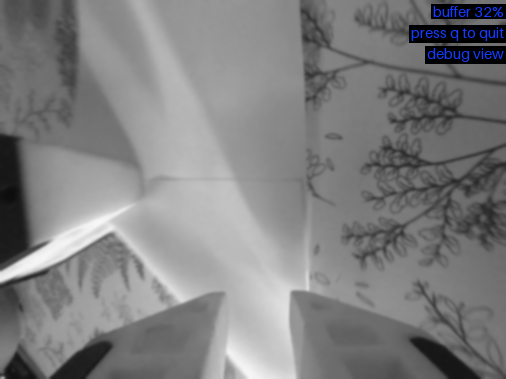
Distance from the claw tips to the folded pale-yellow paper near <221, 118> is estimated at 6 cm.
